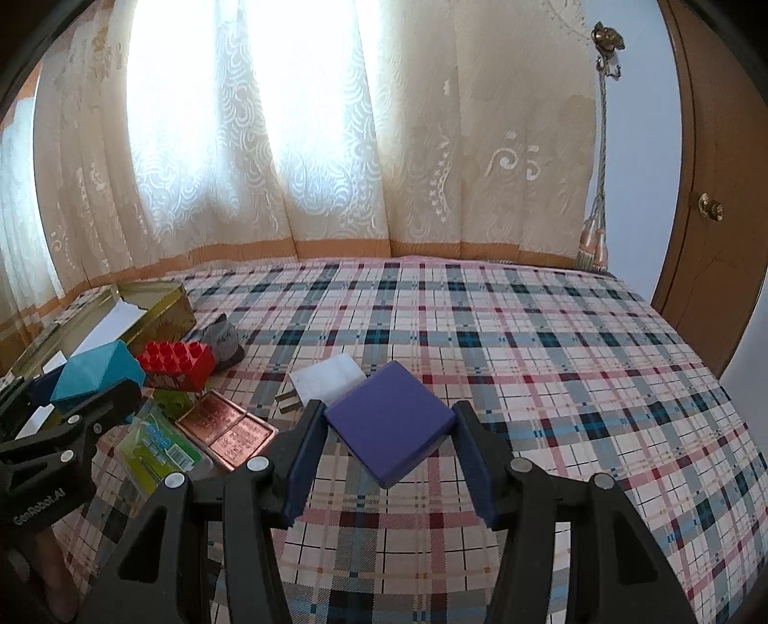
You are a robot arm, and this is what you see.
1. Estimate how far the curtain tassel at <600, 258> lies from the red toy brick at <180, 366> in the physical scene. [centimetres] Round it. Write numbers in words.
sixty-one centimetres
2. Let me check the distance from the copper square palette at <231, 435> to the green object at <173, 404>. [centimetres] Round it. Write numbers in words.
six centimetres
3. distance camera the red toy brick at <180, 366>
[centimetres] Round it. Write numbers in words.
sixteen centimetres
